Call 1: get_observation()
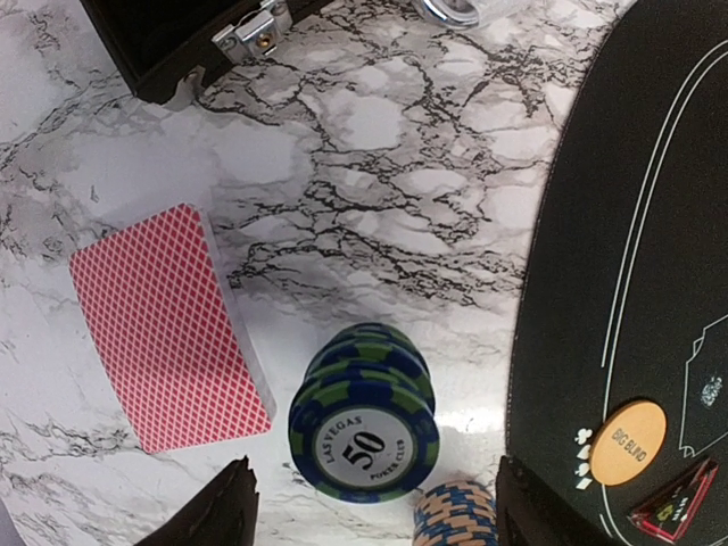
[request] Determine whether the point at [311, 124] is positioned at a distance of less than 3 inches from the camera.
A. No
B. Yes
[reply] A. No
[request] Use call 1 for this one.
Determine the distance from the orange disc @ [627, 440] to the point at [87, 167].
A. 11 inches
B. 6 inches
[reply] A. 11 inches
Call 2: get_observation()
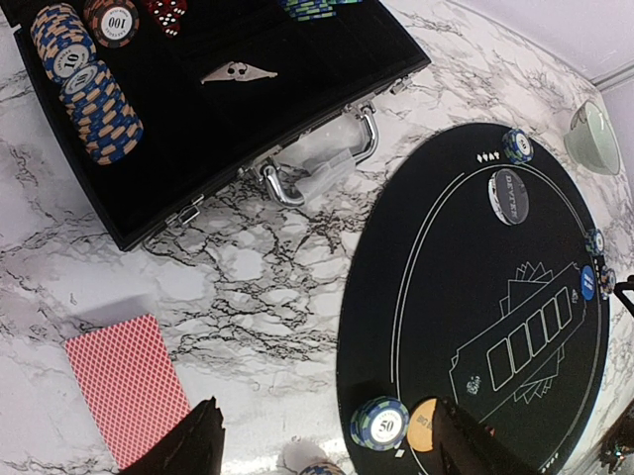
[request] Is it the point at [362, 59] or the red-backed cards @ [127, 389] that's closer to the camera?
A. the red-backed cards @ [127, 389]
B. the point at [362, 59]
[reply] A. the red-backed cards @ [127, 389]
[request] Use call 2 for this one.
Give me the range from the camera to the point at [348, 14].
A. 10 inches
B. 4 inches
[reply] A. 10 inches
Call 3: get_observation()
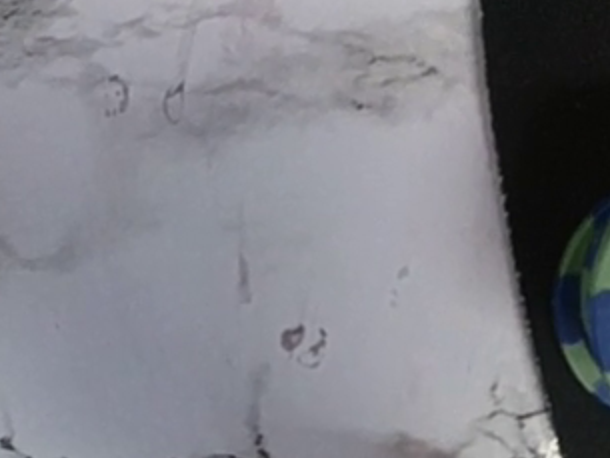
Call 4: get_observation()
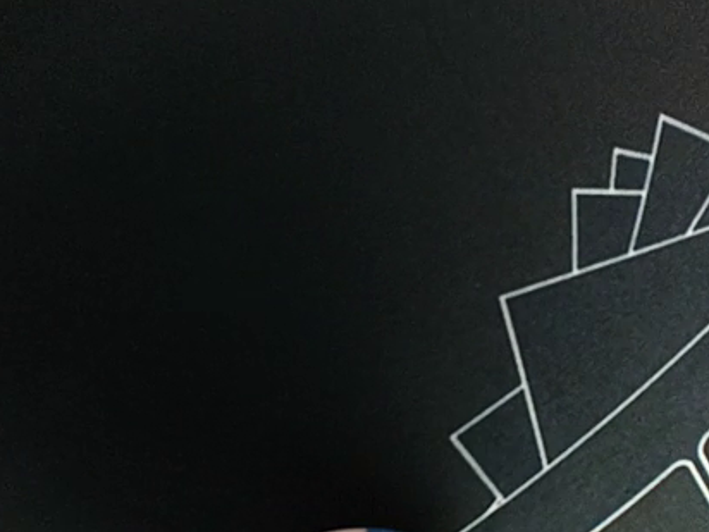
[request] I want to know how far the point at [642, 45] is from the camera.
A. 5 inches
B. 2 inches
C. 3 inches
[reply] C. 3 inches
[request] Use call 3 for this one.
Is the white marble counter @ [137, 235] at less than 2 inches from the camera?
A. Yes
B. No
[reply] B. No
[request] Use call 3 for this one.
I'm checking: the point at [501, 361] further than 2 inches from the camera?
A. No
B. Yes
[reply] B. Yes
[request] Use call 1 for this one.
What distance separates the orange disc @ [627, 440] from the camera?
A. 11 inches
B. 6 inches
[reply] B. 6 inches
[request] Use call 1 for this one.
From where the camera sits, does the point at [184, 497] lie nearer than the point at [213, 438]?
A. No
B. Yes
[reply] A. No
